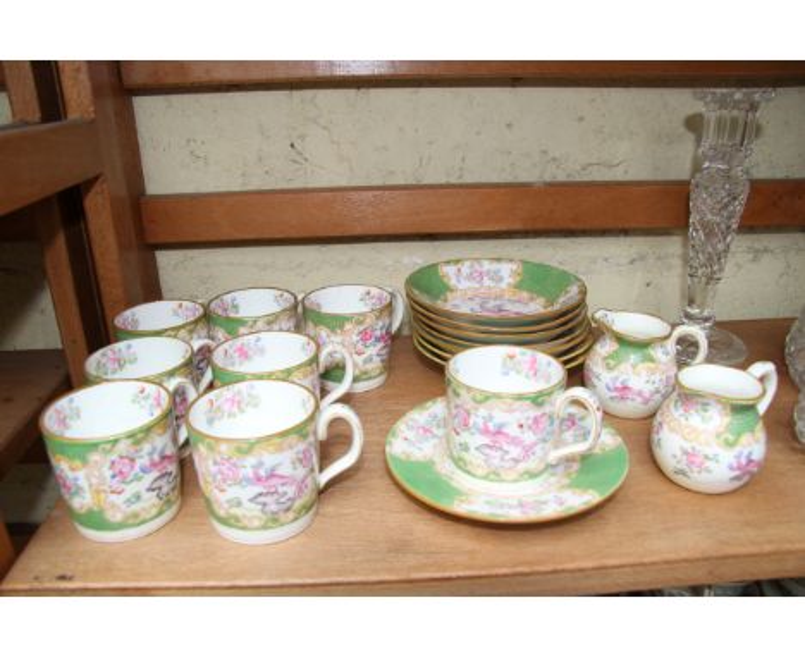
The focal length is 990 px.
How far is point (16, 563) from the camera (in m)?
0.455
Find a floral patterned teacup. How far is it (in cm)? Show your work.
Location: (264, 456)
Edge pixels: (245, 542), (281, 382)
Size in pixels = sqrt((281 - 245)^2 + (542 - 382)^2) = 164 px
Physical size: about 7.6 cm
Distance from the camera = focal length * physical size / size in pixels = 990 * 7.6 / 164 = 45.9 cm
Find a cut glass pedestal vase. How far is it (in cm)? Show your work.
Location: (718, 210)
Edge pixels: (707, 358), (731, 90)
Size in pixels = sqrt((731 - 707)^2 + (358 - 90)^2) = 269 px
Physical size: about 16.7 cm
Distance from the camera = focal length * physical size / size in pixels = 990 * 16.7 / 269 = 61.5 cm
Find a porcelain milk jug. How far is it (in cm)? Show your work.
Location: (714, 427)
Edge pixels: (680, 484), (761, 362)
Size in pixels = sqrt((761 - 680)^2 + (484 - 362)^2) = 146 px
Physical size: about 7.2 cm
Distance from the camera = focal length * physical size / size in pixels = 990 * 7.2 / 146 = 48.8 cm
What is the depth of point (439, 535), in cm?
46.8
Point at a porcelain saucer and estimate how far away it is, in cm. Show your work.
Location: (501, 499)
Edge pixels: (386, 460), (620, 485)
Size in pixels = sqrt((620 - 386)^2 + (485 - 460)^2) = 235 px
Physical size: about 11.6 cm
Distance from the camera = focal length * physical size / size in pixels = 990 * 11.6 / 235 = 48.9 cm
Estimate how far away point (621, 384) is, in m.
0.544
